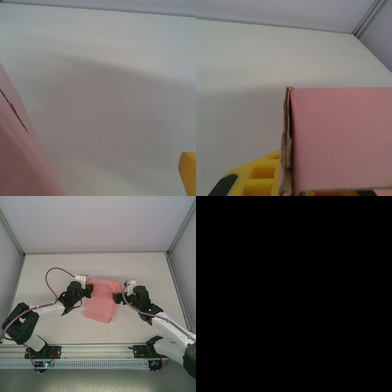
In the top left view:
> When you look at this picture and think about how far things are from the camera, which would you say is nearer, point 30,63 or point 114,170?
point 114,170
> Okay, how far behind point 108,175 does point 78,38 sit (centimetres)? Number only.
20.7
> What's the range from the camera to point 51,53 (centimetres)? Number only.
41.4
> Out of point 89,173 and point 154,42, which is closer in?
point 89,173
> what is distance between point 30,63 and point 154,42
I need it in centimetres. Number only.
31.0
